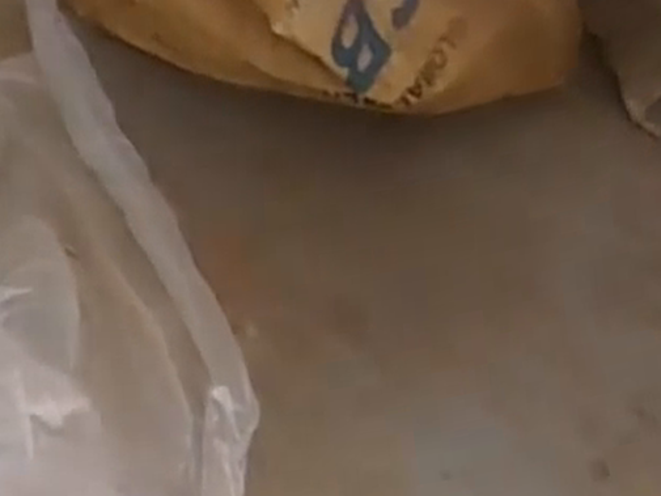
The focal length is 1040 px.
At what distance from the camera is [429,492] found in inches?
28.41

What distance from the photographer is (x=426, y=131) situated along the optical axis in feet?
2.842

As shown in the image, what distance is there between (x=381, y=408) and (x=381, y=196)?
0.601 ft

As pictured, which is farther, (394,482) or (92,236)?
(92,236)

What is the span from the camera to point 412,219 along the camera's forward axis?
83.8 cm

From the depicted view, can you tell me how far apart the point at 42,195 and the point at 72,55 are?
114 millimetres

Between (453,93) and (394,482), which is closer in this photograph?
(394,482)

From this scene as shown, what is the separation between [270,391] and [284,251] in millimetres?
125

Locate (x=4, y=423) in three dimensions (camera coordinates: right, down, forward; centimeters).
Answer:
(-22.7, 12.3, 72.4)

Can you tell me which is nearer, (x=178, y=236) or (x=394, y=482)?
(x=394, y=482)

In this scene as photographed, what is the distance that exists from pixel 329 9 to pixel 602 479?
0.372 metres

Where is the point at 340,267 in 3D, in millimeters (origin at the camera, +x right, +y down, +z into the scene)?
(9, 16, 836)

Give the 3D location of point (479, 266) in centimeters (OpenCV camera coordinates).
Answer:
(11.4, 1.5, 79.8)

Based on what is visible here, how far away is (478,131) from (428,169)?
0.050 m

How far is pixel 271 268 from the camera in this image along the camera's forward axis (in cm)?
84.4

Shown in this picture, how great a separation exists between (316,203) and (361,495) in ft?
0.831

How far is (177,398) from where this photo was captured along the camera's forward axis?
0.739 metres

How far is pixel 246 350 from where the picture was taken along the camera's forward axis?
31.46 inches

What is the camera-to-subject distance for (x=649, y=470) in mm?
728

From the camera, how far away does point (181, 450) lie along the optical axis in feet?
2.354

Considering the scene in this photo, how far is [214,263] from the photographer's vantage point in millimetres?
844
